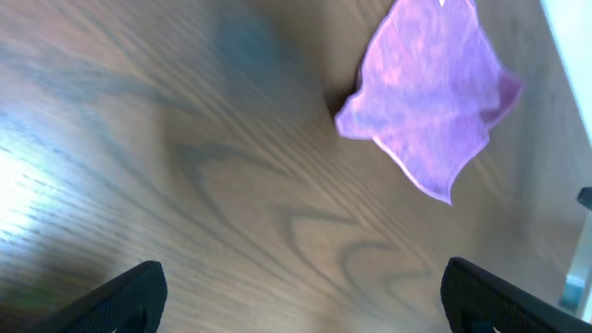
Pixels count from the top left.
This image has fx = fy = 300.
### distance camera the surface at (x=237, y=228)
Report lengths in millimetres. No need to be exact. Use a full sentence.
From the look of it, the surface at (x=237, y=228) is 276mm from the camera.

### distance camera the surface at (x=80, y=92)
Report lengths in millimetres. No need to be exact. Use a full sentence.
From the look of it, the surface at (x=80, y=92) is 202mm from the camera.

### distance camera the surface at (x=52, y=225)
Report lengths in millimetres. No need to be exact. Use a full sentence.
From the look of it, the surface at (x=52, y=225) is 203mm from the camera.

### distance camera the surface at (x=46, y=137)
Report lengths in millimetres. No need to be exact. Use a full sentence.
From the look of it, the surface at (x=46, y=137) is 196mm from the camera.

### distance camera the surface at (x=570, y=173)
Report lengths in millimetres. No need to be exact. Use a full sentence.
From the look of it, the surface at (x=570, y=173) is 722mm from the camera.

